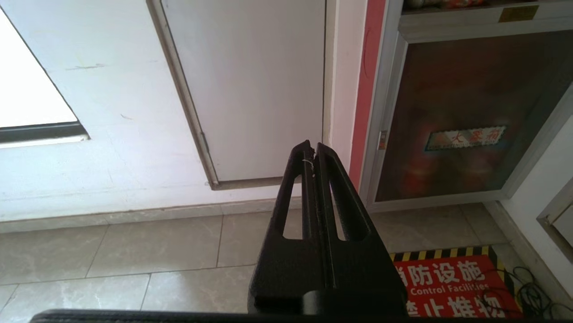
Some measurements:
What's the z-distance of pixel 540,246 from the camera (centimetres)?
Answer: About 108.8 cm.
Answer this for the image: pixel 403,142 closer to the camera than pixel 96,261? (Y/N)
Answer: Y.
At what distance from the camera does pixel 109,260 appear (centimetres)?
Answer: About 131.9 cm.
